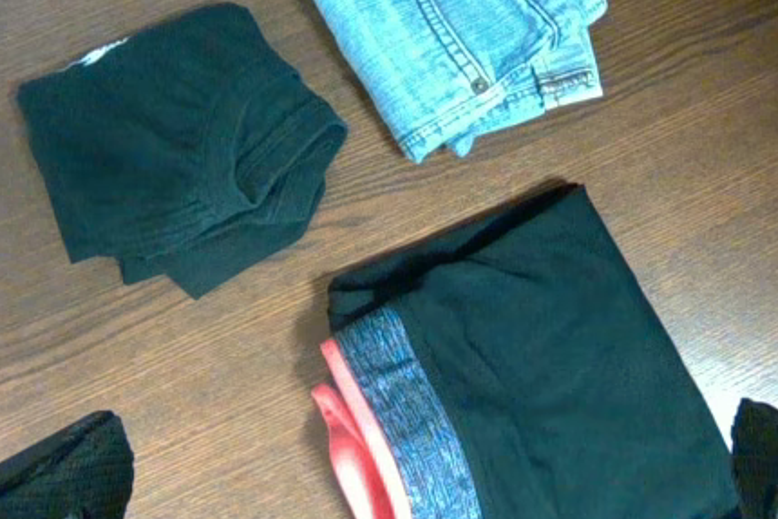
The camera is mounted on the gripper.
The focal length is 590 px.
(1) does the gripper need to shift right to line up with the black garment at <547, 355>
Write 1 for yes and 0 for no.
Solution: 1
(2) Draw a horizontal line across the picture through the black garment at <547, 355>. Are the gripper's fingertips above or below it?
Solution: Below.
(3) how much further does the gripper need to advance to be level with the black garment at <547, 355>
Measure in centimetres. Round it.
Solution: 21 centimetres.
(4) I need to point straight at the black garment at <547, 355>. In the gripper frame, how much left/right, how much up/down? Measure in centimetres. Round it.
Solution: Right: 8 centimetres; down: 13 centimetres.
